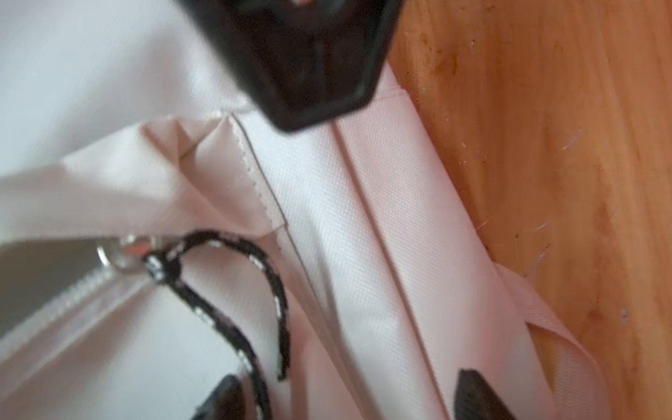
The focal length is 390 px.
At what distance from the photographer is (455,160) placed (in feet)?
0.72

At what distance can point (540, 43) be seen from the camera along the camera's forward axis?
25.9cm

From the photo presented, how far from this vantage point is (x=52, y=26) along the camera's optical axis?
3.85 inches

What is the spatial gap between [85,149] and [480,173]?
19.3 centimetres

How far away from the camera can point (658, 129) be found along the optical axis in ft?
0.90

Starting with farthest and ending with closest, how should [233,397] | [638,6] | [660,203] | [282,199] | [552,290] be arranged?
[638,6] > [660,203] > [552,290] > [282,199] > [233,397]

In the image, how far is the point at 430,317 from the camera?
0.14m

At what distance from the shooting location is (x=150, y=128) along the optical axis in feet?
0.32

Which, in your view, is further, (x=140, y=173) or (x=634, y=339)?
(x=634, y=339)

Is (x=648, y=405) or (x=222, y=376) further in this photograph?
(x=648, y=405)

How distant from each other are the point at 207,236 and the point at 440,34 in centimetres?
20.1

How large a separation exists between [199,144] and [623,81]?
12.11 inches

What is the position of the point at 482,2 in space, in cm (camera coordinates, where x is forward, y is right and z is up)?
(25.2, 10.0, 13.3)

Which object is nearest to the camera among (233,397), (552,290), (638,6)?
(233,397)

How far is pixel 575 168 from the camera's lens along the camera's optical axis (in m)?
0.24

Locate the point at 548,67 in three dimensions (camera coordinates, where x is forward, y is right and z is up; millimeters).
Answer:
(256, 146, 92)

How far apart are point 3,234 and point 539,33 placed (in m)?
0.30

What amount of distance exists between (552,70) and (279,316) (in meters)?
0.25

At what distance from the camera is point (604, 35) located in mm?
280

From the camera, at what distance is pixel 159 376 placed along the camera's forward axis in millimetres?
96

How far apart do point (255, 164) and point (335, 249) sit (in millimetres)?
36

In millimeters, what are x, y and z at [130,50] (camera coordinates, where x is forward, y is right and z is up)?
(103, -54, 40)

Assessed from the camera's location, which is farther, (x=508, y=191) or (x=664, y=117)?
(x=664, y=117)
